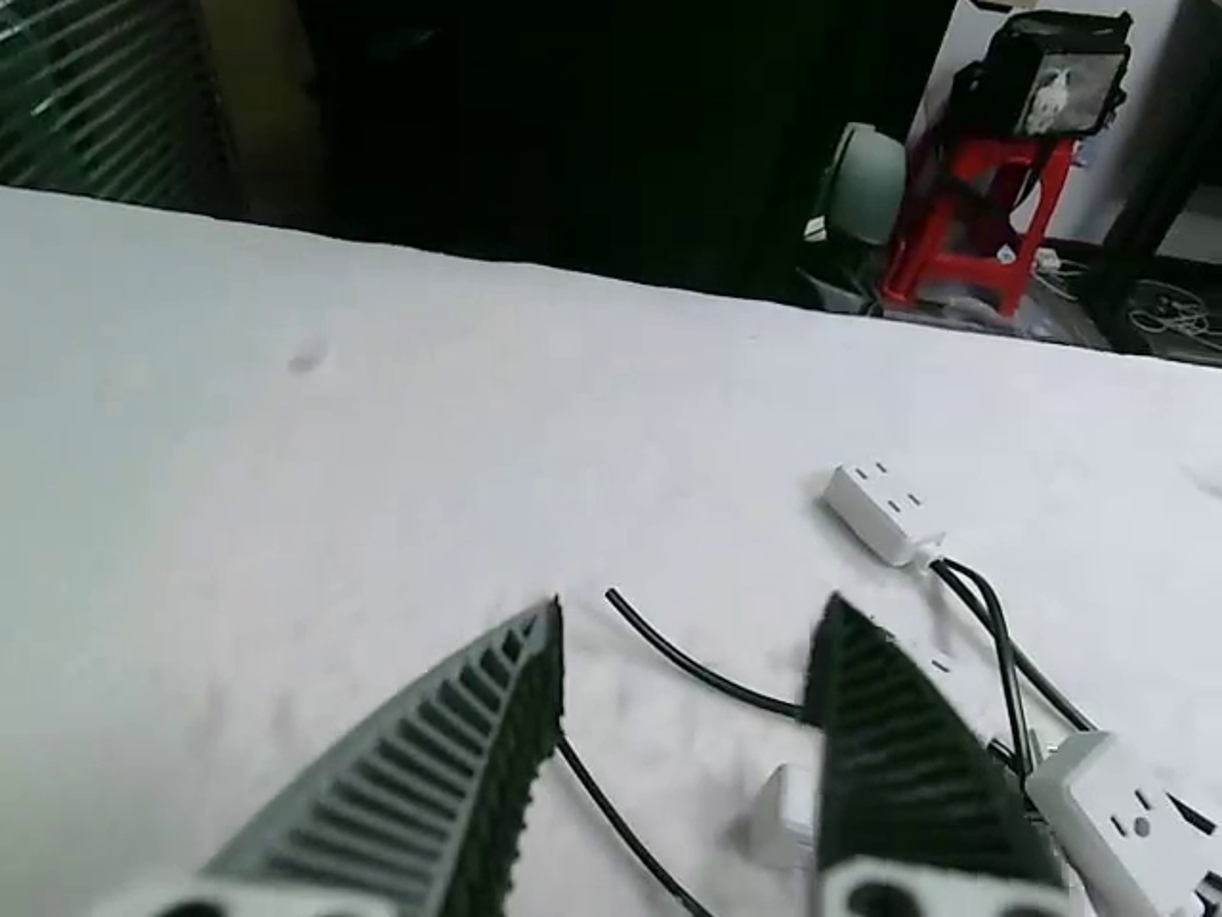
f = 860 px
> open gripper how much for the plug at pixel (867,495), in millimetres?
approx. 32 millimetres
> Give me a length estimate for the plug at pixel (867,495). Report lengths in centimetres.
approx. 4.9 centimetres
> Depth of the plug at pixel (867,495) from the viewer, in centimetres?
approx. 37.3 centimetres
